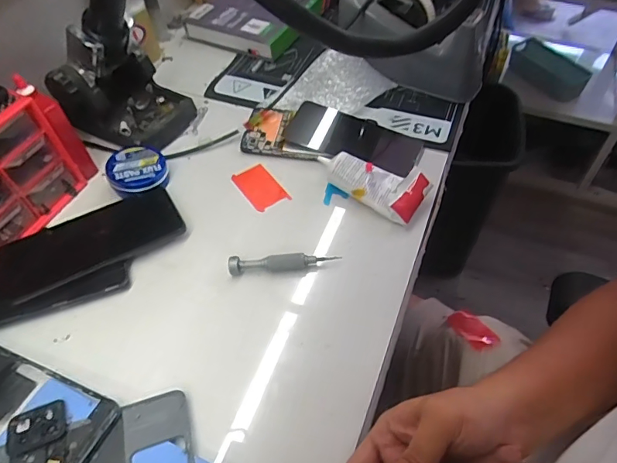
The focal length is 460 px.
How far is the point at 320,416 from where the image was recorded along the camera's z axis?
1.238 ft

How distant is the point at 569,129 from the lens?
1.429 meters

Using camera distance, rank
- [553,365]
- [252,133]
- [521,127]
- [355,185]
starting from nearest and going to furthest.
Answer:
[553,365], [355,185], [252,133], [521,127]

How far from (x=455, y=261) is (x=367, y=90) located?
749mm

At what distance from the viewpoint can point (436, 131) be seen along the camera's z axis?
22.56 inches

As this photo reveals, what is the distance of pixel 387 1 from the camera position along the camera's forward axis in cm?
58.8

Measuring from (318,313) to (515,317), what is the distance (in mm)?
972

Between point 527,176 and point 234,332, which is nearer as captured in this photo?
point 234,332

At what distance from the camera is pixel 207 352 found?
1.373ft

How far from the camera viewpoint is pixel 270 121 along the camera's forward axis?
58.5 cm

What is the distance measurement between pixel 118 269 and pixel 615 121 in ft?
4.285

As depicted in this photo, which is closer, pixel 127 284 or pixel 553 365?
pixel 553 365

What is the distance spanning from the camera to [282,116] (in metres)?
0.588

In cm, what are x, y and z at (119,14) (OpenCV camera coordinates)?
(-19.1, -22.2, 49.0)

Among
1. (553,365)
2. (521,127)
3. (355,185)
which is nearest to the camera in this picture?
(553,365)

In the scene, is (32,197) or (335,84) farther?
(335,84)

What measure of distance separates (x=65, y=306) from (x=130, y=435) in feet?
0.484

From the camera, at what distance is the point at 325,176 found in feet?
1.695

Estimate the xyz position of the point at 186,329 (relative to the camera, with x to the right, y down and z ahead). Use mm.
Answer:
(-111, 90, 438)

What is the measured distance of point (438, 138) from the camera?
0.562m

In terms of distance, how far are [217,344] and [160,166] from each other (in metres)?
0.223

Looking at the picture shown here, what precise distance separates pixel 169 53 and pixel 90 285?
1.344 ft

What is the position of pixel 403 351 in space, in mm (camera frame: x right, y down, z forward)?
(131, 165, 623)
